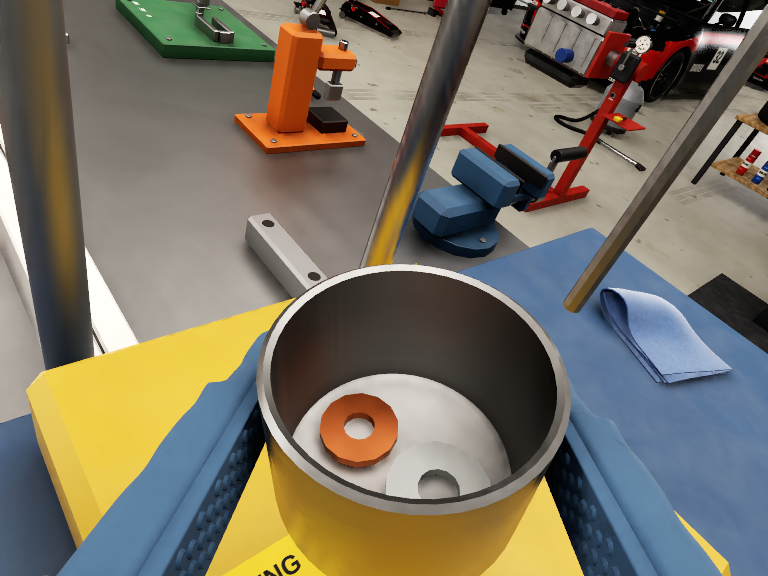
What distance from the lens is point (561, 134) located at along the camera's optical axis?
4.376m

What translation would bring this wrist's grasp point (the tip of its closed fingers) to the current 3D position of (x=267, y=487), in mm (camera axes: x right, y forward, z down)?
(-58, 63, 63)

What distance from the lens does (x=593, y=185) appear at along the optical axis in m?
3.701

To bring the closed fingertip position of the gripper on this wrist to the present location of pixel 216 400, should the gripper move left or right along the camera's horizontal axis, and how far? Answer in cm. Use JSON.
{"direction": "left", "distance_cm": 4.6}

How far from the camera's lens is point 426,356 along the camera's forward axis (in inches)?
6.65

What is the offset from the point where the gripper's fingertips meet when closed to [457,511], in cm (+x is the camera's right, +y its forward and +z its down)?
(0.6, -7.1, 1.6)

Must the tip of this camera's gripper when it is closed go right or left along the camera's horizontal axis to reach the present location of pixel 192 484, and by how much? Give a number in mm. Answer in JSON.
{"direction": "left", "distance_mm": 41}

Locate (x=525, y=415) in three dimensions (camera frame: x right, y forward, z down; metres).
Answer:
(0.038, 0.141, 0.035)

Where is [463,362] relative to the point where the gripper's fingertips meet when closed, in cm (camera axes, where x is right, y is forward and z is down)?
(1.8, -0.4, -0.2)

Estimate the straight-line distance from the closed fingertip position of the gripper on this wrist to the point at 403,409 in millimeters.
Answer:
14

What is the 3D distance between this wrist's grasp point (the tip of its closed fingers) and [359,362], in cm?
1.5

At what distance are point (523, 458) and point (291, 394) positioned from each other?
6.6 centimetres

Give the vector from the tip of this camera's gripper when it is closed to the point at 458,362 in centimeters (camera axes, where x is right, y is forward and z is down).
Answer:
(1.6, -0.2, -0.1)

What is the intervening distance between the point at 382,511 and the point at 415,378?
3.24 inches

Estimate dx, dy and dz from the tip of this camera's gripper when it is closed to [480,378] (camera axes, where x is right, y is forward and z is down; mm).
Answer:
(23, -6, 3)

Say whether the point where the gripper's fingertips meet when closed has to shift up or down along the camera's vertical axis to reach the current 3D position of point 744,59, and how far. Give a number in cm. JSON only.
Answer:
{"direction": "up", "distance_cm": 9.3}

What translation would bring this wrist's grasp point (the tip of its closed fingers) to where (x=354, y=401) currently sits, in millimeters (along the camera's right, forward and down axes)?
(-16, -2, 11)

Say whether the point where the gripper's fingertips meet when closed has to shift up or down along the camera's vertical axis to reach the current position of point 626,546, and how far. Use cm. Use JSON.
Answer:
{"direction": "down", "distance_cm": 1.8}

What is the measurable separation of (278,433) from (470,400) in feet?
0.269

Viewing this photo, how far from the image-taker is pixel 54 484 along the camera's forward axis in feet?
0.810
